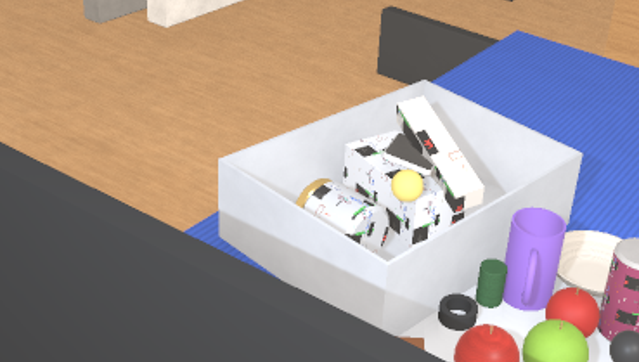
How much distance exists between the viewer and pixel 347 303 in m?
1.09

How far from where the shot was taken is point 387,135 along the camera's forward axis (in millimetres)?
1340

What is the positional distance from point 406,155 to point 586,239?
281 mm

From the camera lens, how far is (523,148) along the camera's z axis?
1.32 m

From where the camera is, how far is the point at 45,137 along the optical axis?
105.77 inches

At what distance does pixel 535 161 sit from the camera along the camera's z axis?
131.3cm

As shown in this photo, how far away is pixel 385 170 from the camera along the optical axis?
4.117 ft

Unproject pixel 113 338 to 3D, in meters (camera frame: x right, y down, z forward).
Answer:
(-0.128, 0.099, 0.604)

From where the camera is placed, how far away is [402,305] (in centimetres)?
107.2

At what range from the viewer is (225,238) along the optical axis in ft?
4.09

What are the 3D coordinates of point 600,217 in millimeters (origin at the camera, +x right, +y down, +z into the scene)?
(420, 56, 1333)

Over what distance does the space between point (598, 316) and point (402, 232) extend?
0.30 m

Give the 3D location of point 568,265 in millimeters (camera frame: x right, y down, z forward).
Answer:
(339, 117, 1217)

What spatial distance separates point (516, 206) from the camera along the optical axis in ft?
3.85
